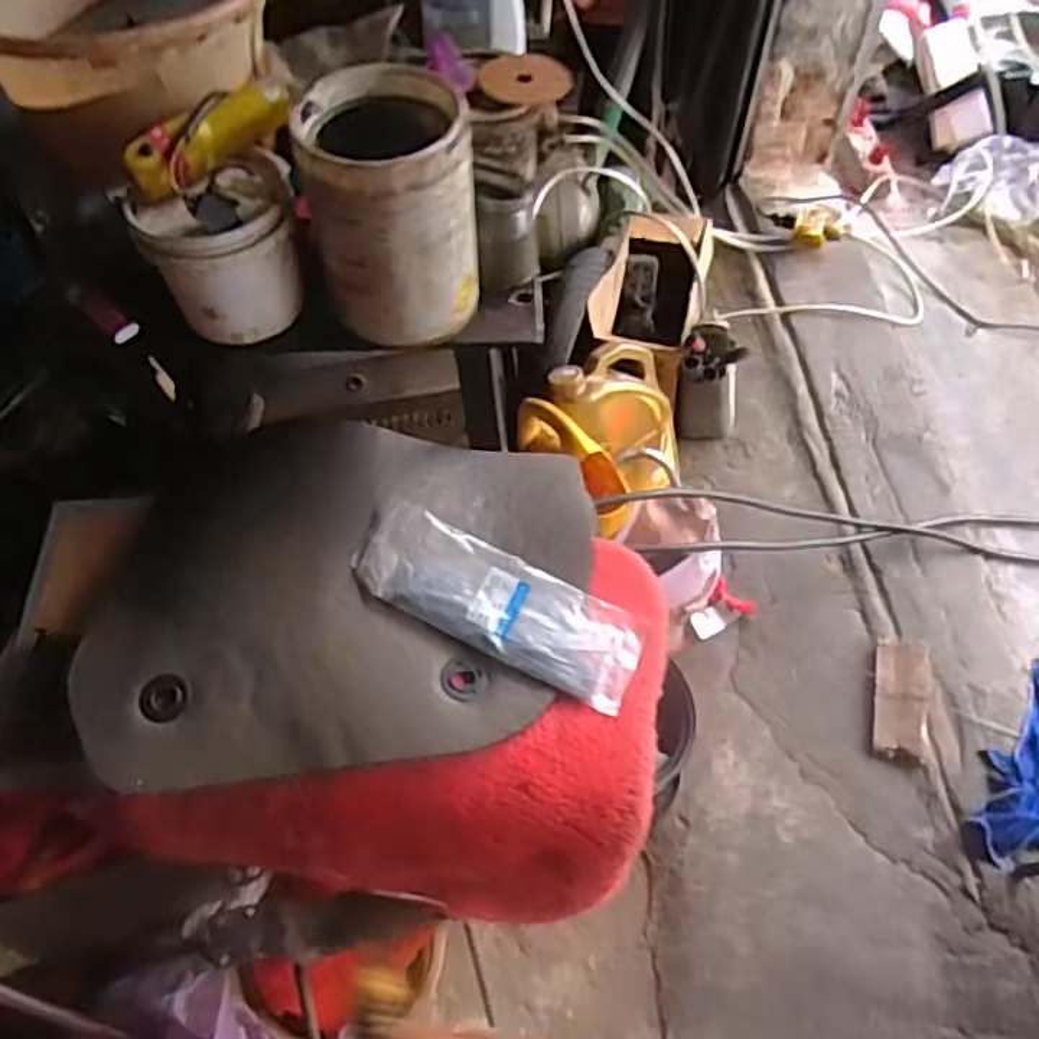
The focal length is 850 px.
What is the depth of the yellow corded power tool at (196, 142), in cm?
66.8
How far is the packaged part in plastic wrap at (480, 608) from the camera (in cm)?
77.5
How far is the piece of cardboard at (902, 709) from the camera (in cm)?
124.4
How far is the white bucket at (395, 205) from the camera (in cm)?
69.6
